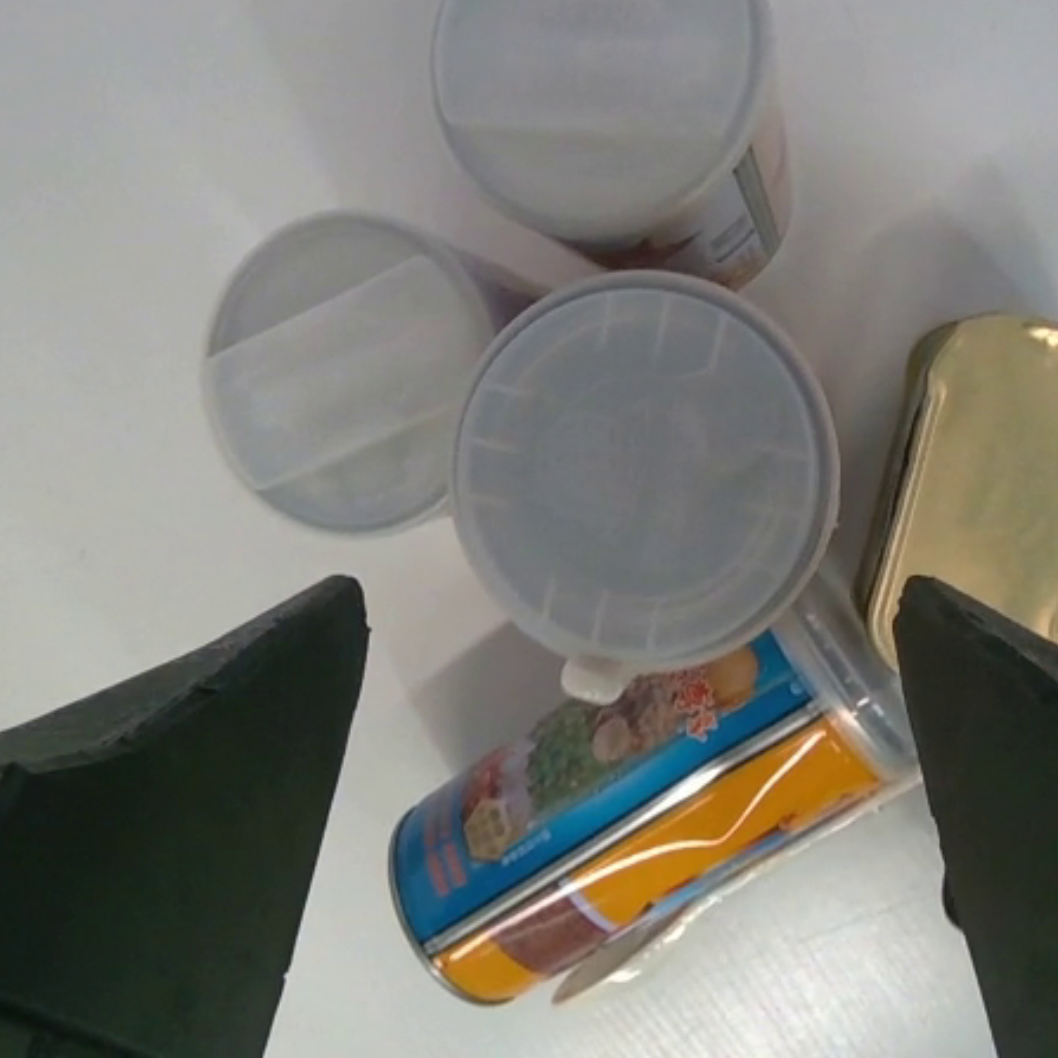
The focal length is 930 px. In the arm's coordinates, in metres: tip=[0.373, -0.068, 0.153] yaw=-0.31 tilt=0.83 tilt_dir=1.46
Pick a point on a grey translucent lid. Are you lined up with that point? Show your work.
Grey translucent lid: at (351, 330)
Spot straight below the gripper: (633, 589)
Gap right in the image ≈ -0.062 m
Gap up in the image ≈ 0.045 m
Image right, in the arm's axes = (cos(yaw), sin(yaw)) = (cos(-0.31), sin(-0.31)) = (0.952, -0.305)
Image up, in the arm's axes = (-sin(yaw), cos(yaw)) = (0.305, 0.952)
Move = gap right × image right + gap up × image up = -0.062 × (0.952, -0.305) + 0.045 × (0.305, 0.952) = (-0.045, 0.062) m
Target = tip + move = (0.373, -0.068) + (-0.045, 0.062) = (0.328, -0.006) m
Distance to move = √((-0.045)² + 0.062²) = 0.077 m
Lined up (within 0.02 m)? 0.077 ≥ 0.02, so no
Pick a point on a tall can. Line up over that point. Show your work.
Tall can: at (602, 50)
Spot straight below the gripper: (633, 589)
Gap right in the image ≈ -0.011 m
Gap up in the image ≈ 0.095 m
Image right, in the arm's axes = (cos(yaw), sin(yaw)) = (cos(-0.31), sin(-0.31)) = (0.952, -0.305)
Image up, in the arm's axes = (-sin(yaw), cos(yaw)) = (0.305, 0.952)
Move = gap right × image right + gap up × image up = -0.011 × (0.952, -0.305) + 0.095 × (0.305, 0.952) = (0.019, 0.094) m
Target = tip + move = (0.373, -0.068) + (0.019, 0.094) = (0.392, 0.026) m
Distance to move = √(0.019² + 0.094²) = 0.096 m
Lined up before moving (within 0.02 m)? 0.096 ≥ 0.02, so no
